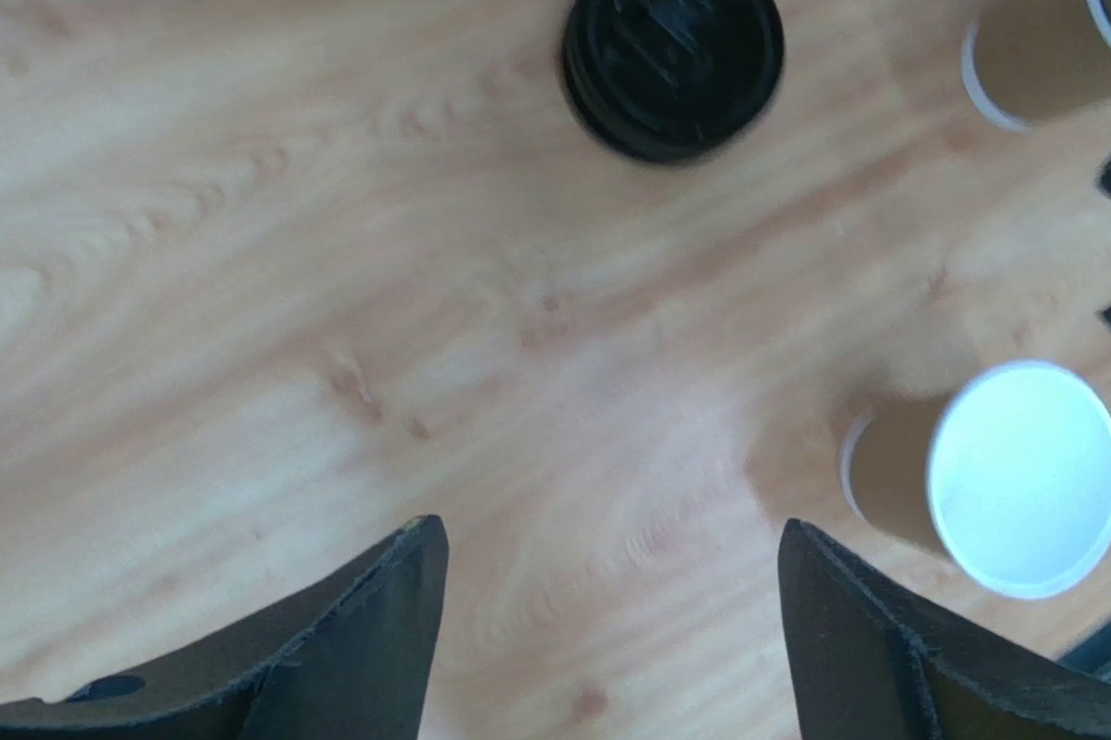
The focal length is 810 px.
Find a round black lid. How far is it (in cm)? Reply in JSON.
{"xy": [672, 60], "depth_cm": 33.6}
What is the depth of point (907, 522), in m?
0.329
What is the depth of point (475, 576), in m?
0.348
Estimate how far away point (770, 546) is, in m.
0.382
